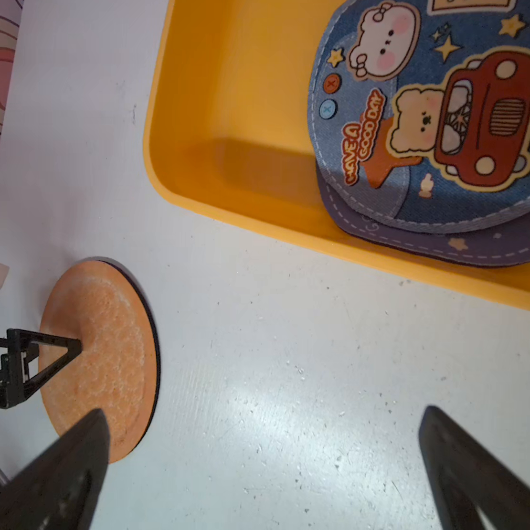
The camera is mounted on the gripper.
- Would turning the camera right swing it away from or toward the blue cartoon coaster at column 469, row 96?
- Toward.
- If the robot turned its wrist camera as little as possible so that the blue cartoon coaster at column 469, row 96 ended up dead centre, would it turn right or left?
- Right.
